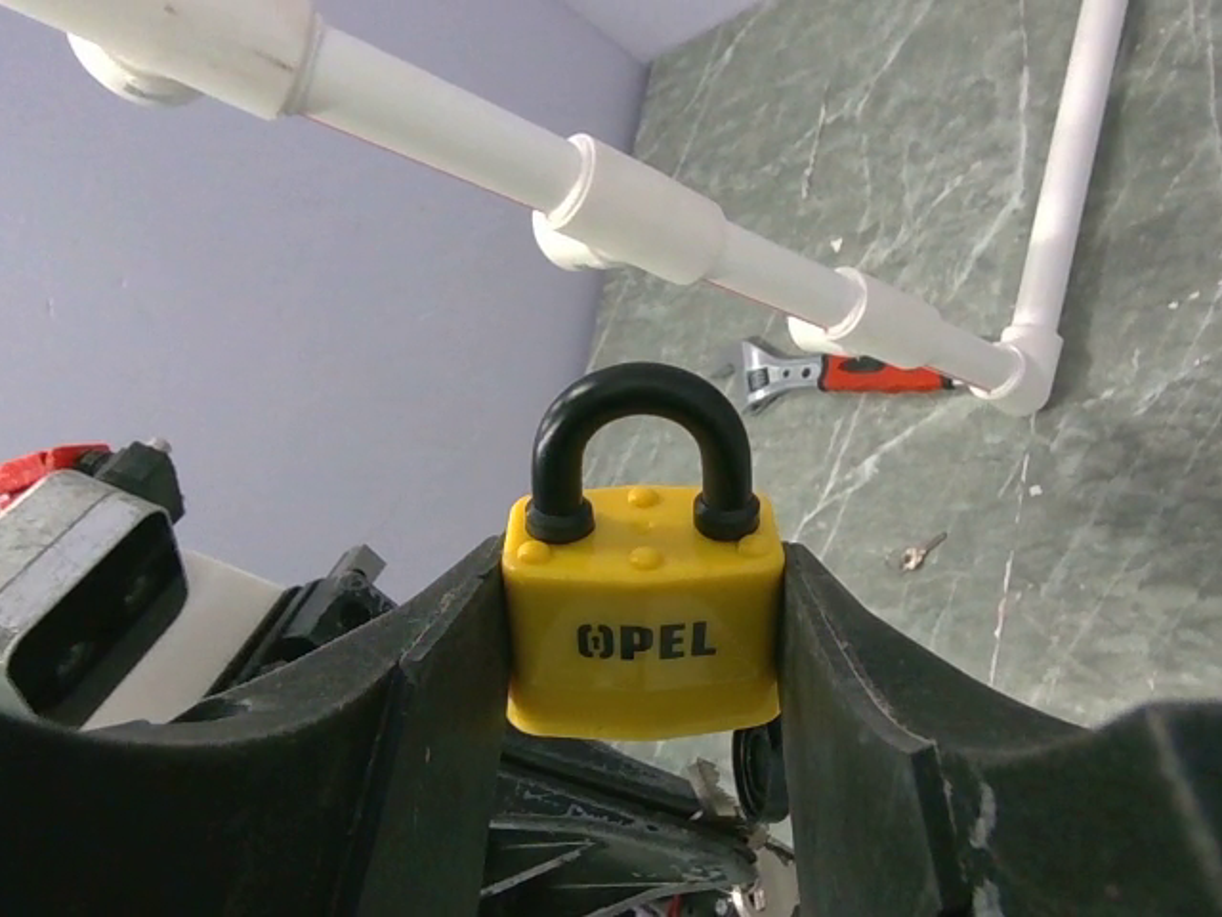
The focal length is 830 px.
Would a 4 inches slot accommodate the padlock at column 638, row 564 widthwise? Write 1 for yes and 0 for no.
1
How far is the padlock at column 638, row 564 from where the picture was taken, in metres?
0.126
